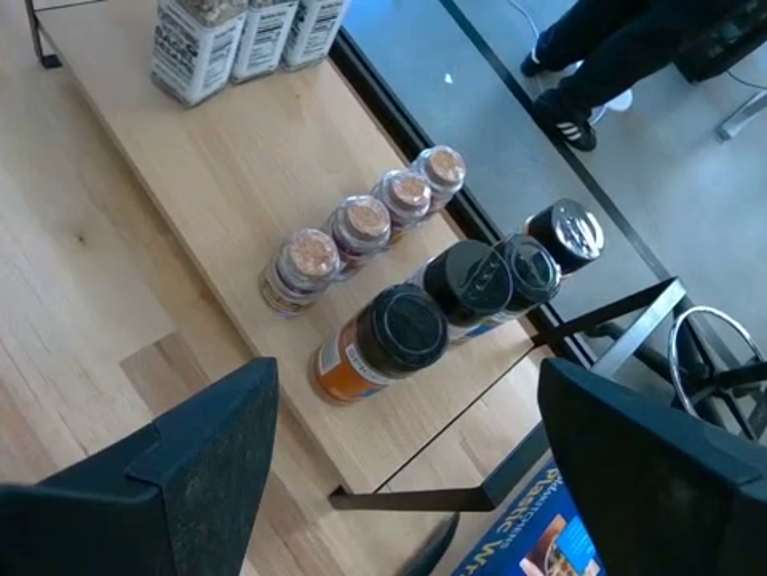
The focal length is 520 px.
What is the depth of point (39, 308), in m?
0.33
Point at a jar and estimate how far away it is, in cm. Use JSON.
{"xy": [387, 344], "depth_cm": 24.8}
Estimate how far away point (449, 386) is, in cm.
37.5
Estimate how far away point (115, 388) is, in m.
0.33
